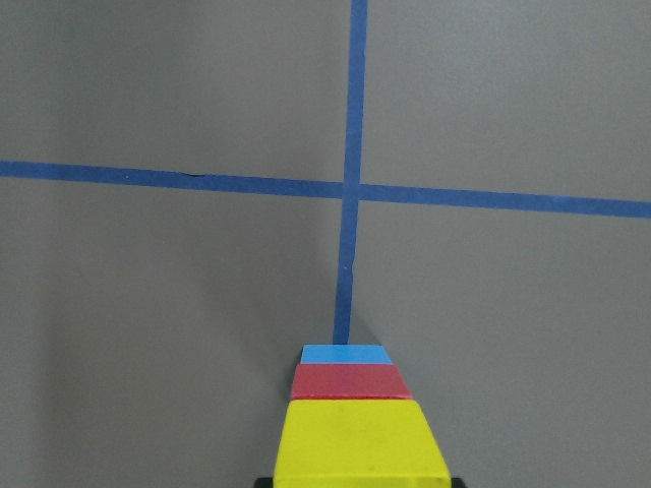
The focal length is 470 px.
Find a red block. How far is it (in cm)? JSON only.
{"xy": [317, 381], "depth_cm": 21.4}
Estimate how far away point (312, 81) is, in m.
0.288
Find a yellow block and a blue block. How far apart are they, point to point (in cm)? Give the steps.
Yellow block: at (338, 442), depth ≈ 16.6 cm
Blue block: at (333, 353), depth ≈ 27.1 cm
Offset in the image plane ≈ 0.7 cm
Depth offset = 27.1 − 16.6 = 10.5 cm
Total distance = √(offset in the image plane² + depth offset²) = √(0.7² + 10.5²) = 10.5 cm
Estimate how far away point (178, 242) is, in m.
0.290
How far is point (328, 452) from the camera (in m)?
0.160
